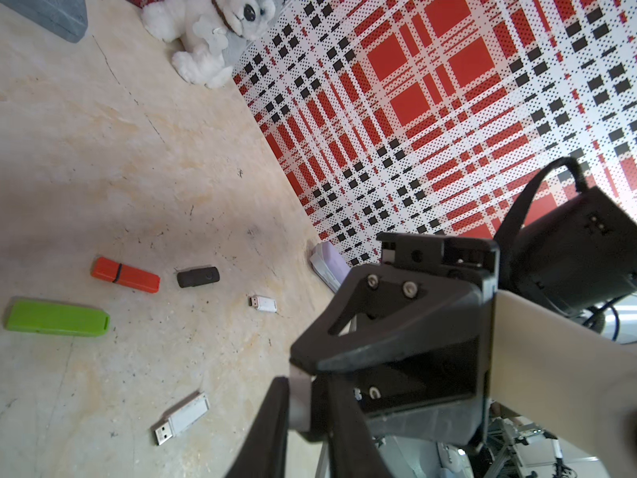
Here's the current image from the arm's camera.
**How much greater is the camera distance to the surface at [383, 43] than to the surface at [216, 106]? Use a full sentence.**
The offset in depth of the surface at [383, 43] relative to the surface at [216, 106] is 107 mm.

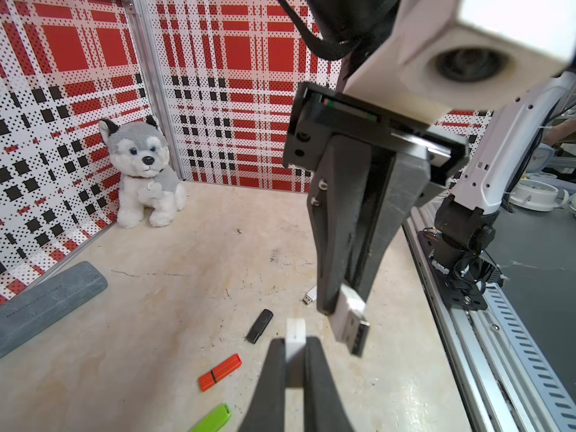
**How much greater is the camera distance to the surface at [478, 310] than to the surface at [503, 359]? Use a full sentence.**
The offset in depth of the surface at [478, 310] relative to the surface at [503, 359] is 61 mm.

